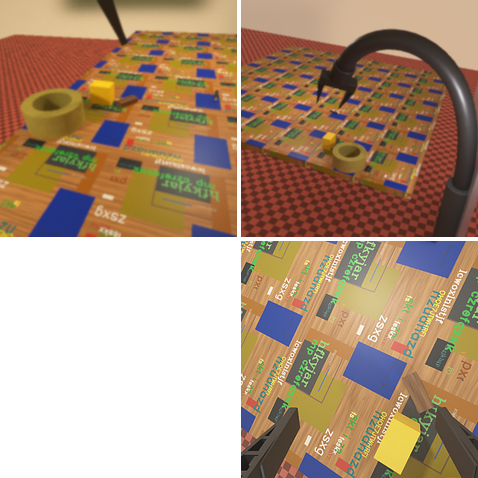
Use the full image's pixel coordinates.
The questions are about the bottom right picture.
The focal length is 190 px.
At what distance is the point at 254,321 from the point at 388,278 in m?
0.23

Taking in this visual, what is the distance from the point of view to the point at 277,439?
86 millimetres

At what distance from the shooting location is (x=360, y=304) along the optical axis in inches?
11.05

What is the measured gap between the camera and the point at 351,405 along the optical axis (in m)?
0.27

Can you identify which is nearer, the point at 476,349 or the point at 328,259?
the point at 476,349

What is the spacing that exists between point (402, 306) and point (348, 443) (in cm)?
20.2

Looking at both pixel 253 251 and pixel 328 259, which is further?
pixel 253 251

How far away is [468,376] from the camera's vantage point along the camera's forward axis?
0.757 feet

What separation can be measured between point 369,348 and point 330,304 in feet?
0.30

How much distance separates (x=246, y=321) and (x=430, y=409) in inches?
12.86

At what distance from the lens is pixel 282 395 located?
0.30 metres

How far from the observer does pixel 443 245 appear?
0.26m

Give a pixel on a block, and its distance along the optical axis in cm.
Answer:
(417, 392), 23.3 cm

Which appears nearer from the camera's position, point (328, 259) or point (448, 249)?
point (448, 249)

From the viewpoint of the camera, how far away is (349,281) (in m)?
0.29

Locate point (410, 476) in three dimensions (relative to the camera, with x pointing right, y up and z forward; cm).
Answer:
(6.4, -14.6, 23.8)

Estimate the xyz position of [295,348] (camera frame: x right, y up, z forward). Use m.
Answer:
(-0.099, 0.018, 0.304)

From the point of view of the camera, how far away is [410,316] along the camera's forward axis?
10.17 inches
